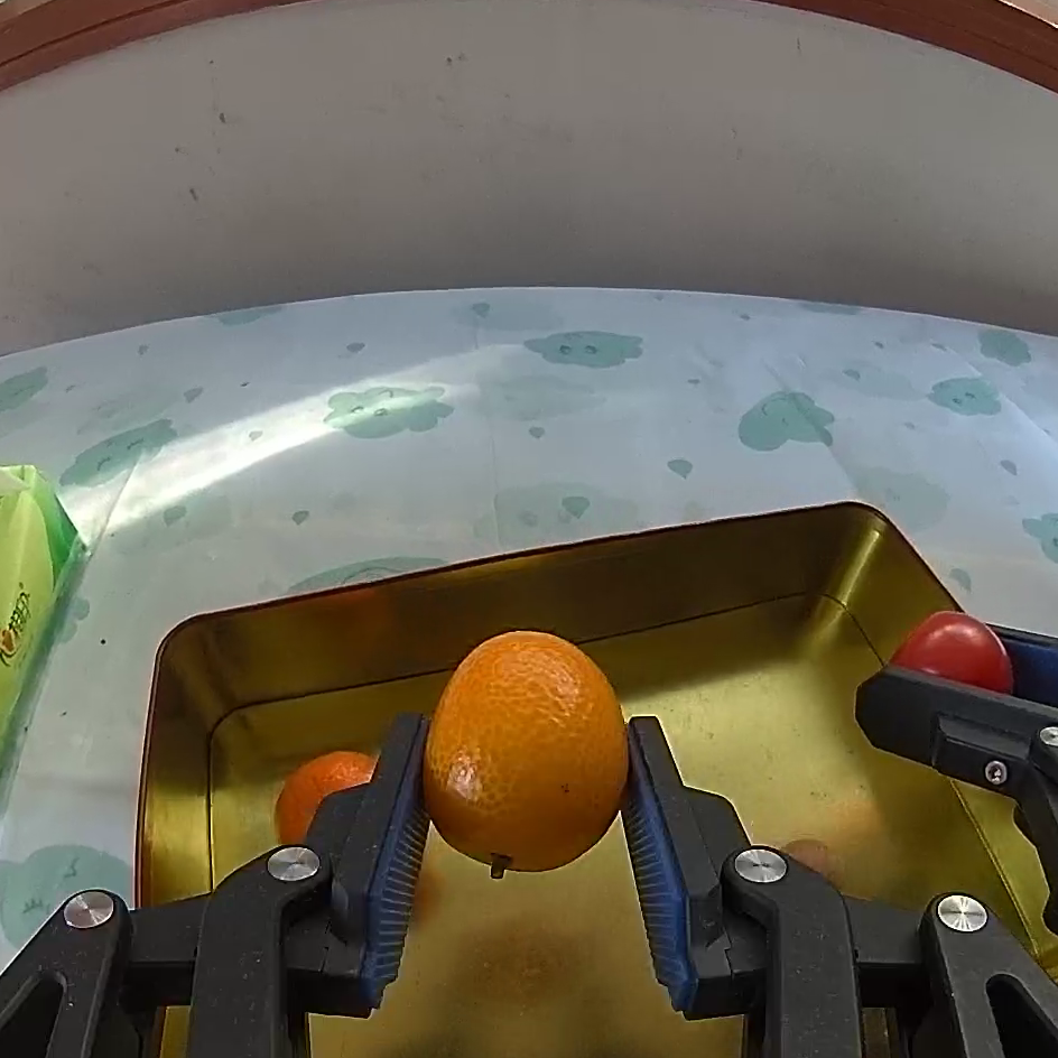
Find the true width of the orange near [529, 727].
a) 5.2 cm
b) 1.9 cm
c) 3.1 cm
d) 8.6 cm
c
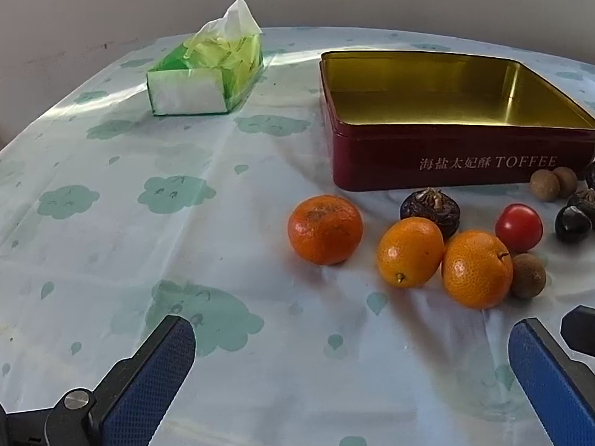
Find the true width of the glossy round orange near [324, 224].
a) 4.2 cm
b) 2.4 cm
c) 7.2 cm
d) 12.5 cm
a
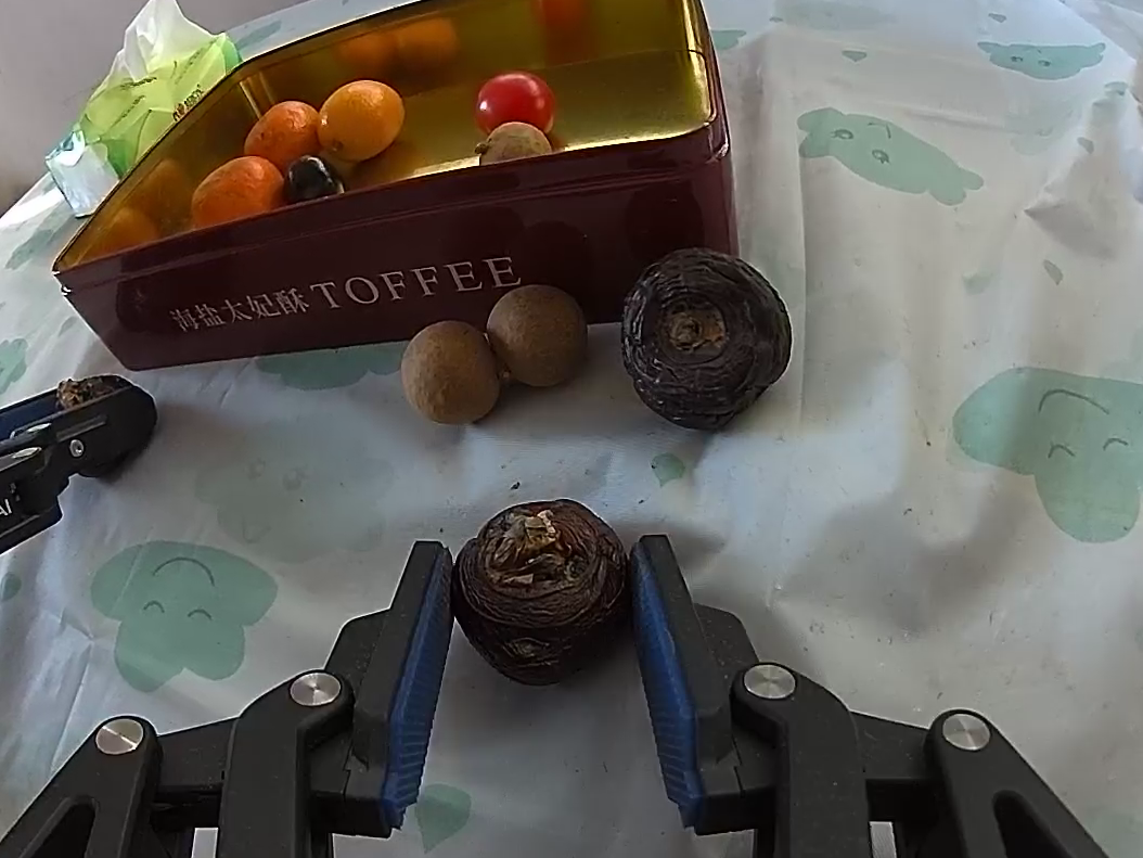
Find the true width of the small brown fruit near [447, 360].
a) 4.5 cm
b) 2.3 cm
b
